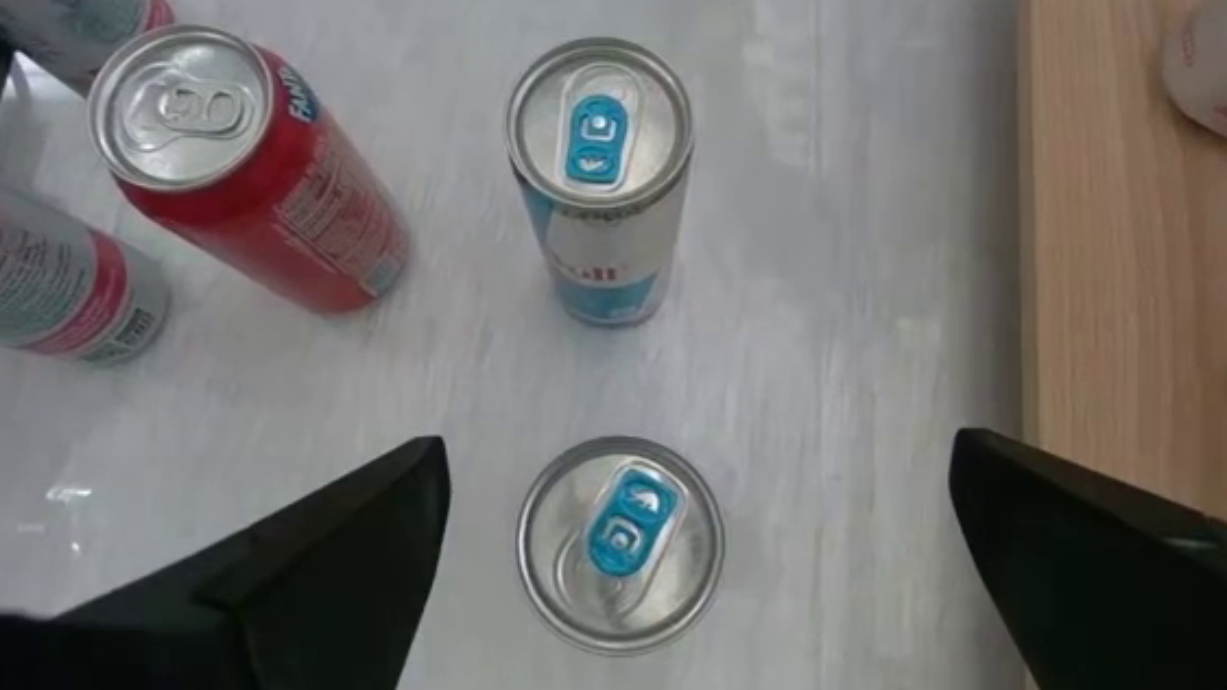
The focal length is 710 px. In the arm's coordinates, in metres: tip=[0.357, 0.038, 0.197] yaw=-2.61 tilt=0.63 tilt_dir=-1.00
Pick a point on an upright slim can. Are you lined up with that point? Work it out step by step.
Upright slim can: at (616, 542)
Spot straight below the gripper: (684, 510)
Offset right in the image ≈ -0.016 m
Offset up in the image ≈ -0.008 m
Image right, in the arm's axes = (cos(yaw), sin(yaw)) = (cos(-2.61), sin(-2.61)) = (-0.862, -0.507)
Image up, in the arm's axes = (-sin(yaw), cos(yaw)) = (0.507, -0.862)
Move = offset right × image right + offset up × image up = -0.016 × (-0.862, -0.507) + (-0.008) × (0.507, -0.862) = (0.010, 0.015) m
Goal = tip + move = (0.357, 0.038) + (0.010, 0.015) = (0.367, 0.053) m
Distance to move = √(0.010² + 0.015²) = 0.018 m
Lined up (within 0.02 m)? 0.018 < 0.02, so yes
